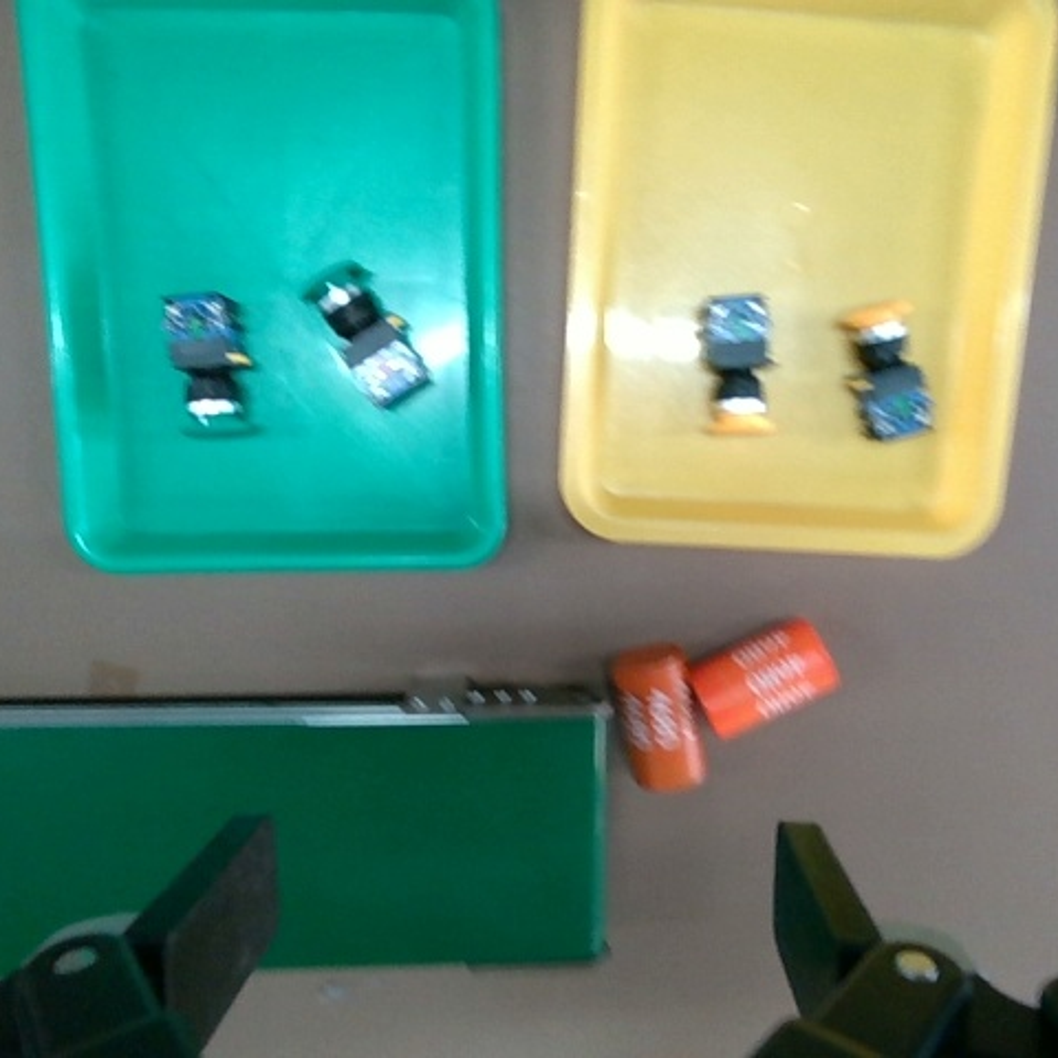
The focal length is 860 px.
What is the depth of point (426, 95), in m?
0.487
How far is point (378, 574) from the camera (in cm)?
52.7
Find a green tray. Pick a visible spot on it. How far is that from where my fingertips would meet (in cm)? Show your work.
Where the fingertips would meet: pixel (533, 843), depth ≈ 16.4 cm
Green tray: pixel (234, 148), depth ≈ 48.6 cm
Forward = object depth - fingertip depth = 48.6 - 16.4 = 32.2 cm
Right of the fingertips ≈ -19.3 cm
Down from the fingertips ≈ -28.0 cm
Distance = √(forward² + right² + down²) = √(32.2² + (-19.3)² + (-28.0)²) = 46.8 cm
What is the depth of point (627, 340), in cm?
51.2
